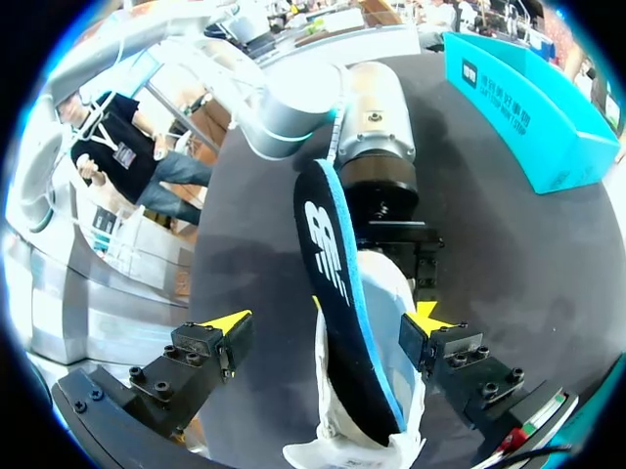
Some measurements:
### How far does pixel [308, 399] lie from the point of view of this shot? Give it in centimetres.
roughly 20.5 centimetres

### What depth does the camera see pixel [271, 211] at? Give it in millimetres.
roughly 333 millimetres

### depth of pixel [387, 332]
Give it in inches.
roughly 5.4 inches

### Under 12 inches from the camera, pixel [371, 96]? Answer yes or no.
yes

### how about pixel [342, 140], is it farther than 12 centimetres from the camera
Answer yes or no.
yes

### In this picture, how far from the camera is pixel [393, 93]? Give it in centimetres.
roughly 21.3 centimetres

